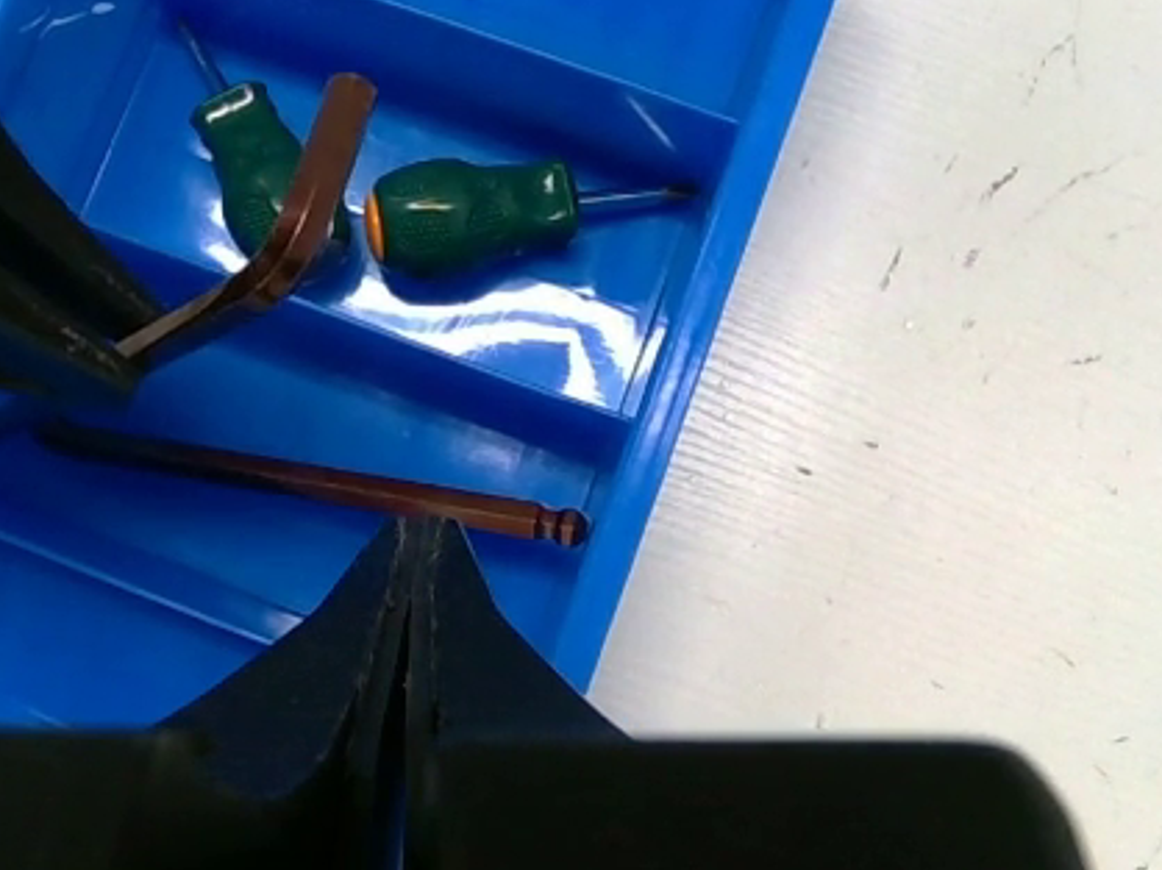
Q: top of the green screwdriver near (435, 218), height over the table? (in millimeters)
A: 37 mm.
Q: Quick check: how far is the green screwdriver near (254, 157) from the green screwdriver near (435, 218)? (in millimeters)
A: 55 mm.
